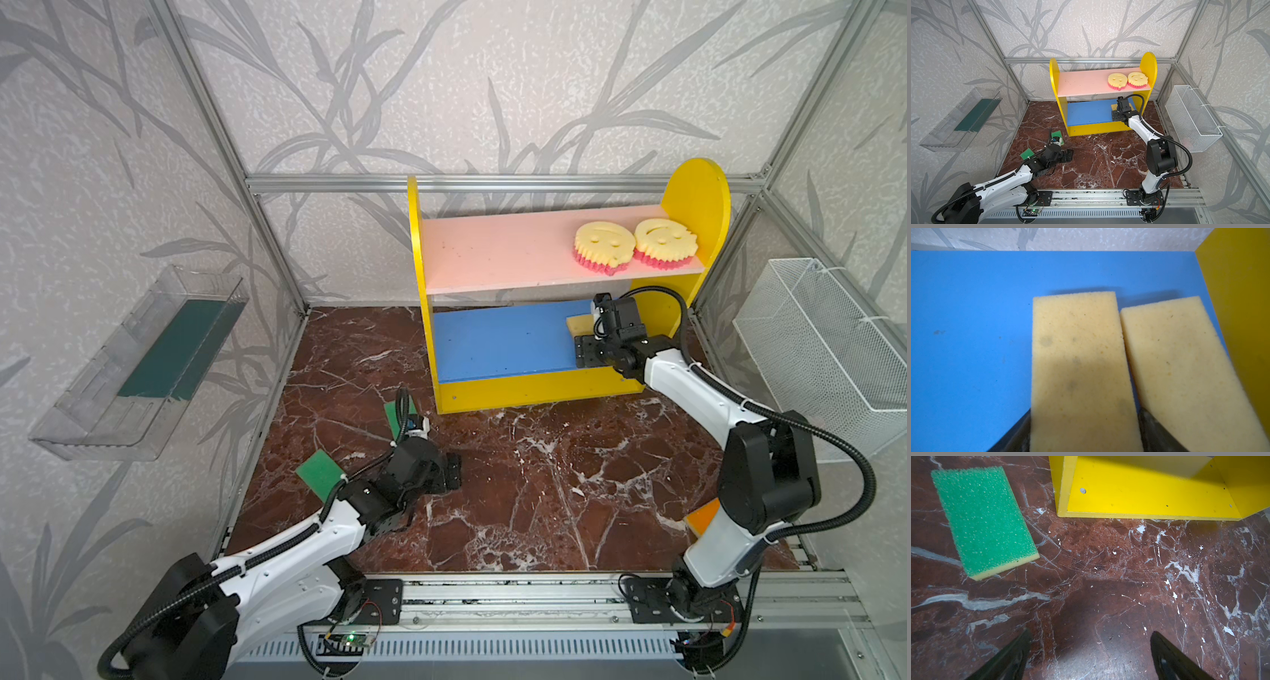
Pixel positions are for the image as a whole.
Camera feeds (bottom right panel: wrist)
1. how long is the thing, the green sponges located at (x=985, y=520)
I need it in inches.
Around 5 in.
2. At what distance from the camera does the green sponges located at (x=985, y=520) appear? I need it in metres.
Around 0.14 m.
